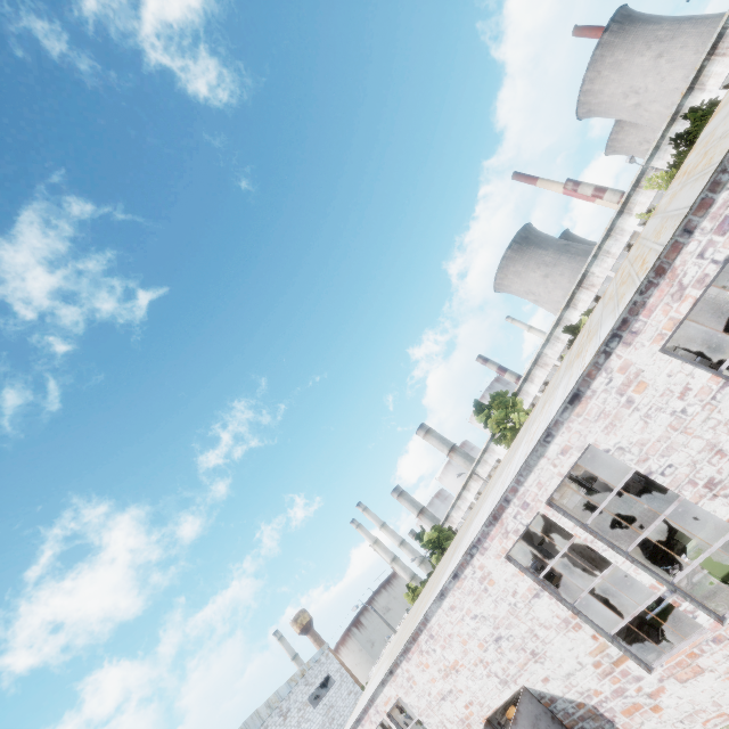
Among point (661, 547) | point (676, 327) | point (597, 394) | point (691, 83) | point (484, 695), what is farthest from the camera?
point (691, 83)

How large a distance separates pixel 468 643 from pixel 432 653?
1.72 metres

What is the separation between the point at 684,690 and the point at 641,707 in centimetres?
110

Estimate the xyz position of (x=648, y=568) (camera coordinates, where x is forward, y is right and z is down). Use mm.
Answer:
(6855, 5345, 3845)

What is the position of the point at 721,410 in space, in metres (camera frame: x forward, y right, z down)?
(5.57, 5.46, 0.70)

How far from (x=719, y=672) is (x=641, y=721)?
7.48 ft

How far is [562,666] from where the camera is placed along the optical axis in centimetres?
838

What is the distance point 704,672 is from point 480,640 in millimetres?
4753

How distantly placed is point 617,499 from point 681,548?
24.0ft

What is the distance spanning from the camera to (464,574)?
9.53 meters

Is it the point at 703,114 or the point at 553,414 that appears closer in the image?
the point at 553,414

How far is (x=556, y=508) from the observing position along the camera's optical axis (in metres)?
7.65

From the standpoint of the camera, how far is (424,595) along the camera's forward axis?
1552 cm

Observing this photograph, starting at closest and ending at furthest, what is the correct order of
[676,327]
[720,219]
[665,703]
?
[720,219], [676,327], [665,703]

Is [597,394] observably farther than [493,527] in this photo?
No

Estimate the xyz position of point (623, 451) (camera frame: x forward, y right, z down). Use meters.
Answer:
(6.53, 4.64, 1.56)

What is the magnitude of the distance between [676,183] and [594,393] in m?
5.83

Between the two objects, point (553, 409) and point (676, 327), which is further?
point (553, 409)

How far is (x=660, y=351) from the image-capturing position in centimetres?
591

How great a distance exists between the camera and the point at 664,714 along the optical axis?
720cm

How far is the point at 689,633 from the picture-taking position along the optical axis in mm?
7586

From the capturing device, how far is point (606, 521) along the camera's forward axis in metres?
16.8

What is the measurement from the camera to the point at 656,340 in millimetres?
5855
